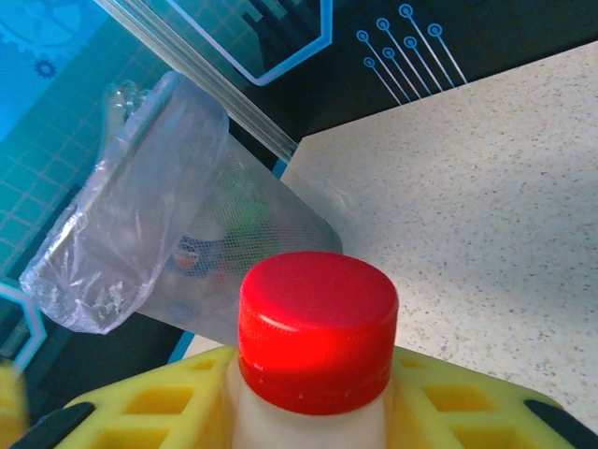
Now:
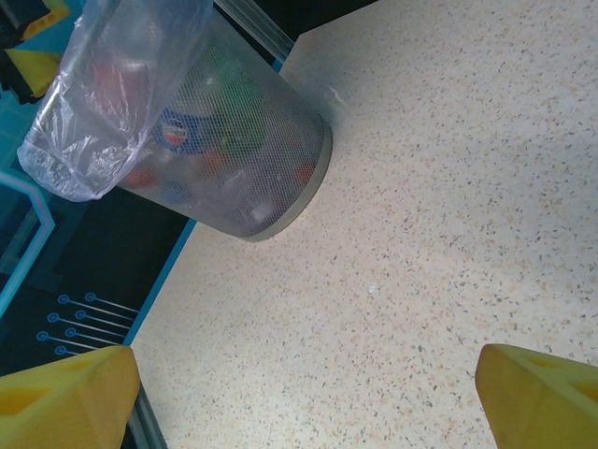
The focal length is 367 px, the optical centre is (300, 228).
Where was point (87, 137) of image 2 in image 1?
[98, 272]
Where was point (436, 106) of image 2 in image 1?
[459, 222]
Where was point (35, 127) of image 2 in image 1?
[44, 261]
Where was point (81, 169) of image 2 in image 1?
[88, 301]
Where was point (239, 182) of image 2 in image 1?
hidden
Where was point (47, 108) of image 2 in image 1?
[58, 244]
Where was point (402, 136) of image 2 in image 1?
[425, 251]
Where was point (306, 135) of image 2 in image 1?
[323, 246]
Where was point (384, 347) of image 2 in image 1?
out of view
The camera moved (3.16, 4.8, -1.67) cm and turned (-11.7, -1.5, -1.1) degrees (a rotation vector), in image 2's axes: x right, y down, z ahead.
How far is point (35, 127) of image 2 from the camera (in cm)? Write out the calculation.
Match in image 1: (44, 261)
Lens distortion: small
With the camera's turn undone = (44, 261) rotated by (11.7, 1.5, 1.1) degrees = (57, 181)
Shift in y = 181 - 127 = 54 px
Pixels from centre = 181 - 228 = -47 px
Depth = (focal length * move down - pixels from centre * move ahead) / shift = (367 * 4.8 - (-47) * (-1.67)) / 54 = (1761.6 - 78.49) / 54 = 1683.11 / 54 = 31.2 cm
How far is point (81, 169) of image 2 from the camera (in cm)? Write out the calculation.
Match in image 1: (88, 301)
Lens distortion: small
With the camera's turn undone = (88, 301) rotated by (11.7, 1.5, 1.1) degrees = (104, 221)
Shift in y = 221 - 169 = 52 px
Pixels from centre = 221 - 228 = -7 px
Depth = (focal length * move down - pixels from centre * move ahead) / shift = (367 * 4.8 - (-7) * (-1.67)) / 52 = (1761.6 - 11.69) / 52 = 1749.91 / 52 = 33.7 cm
